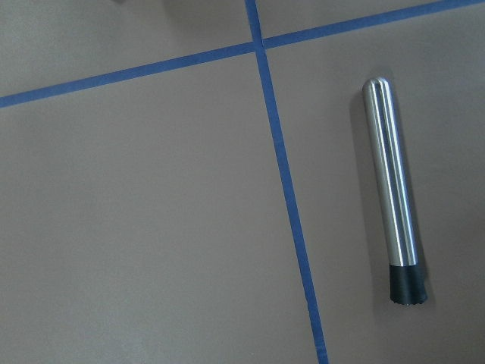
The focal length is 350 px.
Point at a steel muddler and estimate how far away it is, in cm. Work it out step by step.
Location: (394, 189)
Endpoints: (379, 77), (410, 304)
Size in the image = √((410 - 379)² + (304 - 77)²) = 229 px
Actual size ≈ 21.1 cm
Depth = focal length · actual size / size in the image = 350 · 21.1 / 229 = 32.2 cm
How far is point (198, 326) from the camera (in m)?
0.352
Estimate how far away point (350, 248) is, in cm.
34.4
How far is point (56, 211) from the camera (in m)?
0.348
